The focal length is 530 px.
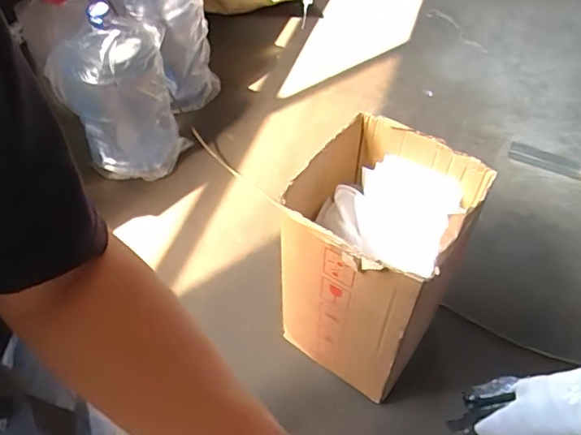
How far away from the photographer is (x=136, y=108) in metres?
1.507

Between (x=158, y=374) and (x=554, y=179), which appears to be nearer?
(x=158, y=374)

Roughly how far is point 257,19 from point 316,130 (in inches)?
18.72

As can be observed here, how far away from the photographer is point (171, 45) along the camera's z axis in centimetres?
156.0

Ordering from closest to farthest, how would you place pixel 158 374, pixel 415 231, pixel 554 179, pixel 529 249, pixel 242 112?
pixel 158 374
pixel 415 231
pixel 529 249
pixel 554 179
pixel 242 112

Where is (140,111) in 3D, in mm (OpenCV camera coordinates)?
(-427, -301, 1514)

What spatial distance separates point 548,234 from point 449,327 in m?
0.431

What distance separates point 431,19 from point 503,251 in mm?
991

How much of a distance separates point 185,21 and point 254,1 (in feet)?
1.479

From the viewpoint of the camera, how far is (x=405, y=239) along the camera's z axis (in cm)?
110.4

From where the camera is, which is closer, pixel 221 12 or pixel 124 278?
pixel 124 278

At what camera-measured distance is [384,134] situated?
1.032 metres

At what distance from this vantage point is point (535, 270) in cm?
140.6

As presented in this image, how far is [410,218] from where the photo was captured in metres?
1.085

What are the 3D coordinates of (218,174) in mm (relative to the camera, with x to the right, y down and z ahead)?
(-222, -134, 1639)

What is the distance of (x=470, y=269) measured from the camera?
4.554 feet

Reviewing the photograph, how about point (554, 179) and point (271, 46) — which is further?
point (271, 46)

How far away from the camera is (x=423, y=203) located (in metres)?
1.060

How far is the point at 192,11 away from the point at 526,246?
1.171 m

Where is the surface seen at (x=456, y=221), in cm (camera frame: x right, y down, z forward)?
(26.0, 0.7, 83.4)

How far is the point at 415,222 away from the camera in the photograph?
1082 millimetres

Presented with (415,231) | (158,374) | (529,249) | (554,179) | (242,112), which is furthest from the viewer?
(242,112)

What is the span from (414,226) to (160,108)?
81.9 centimetres
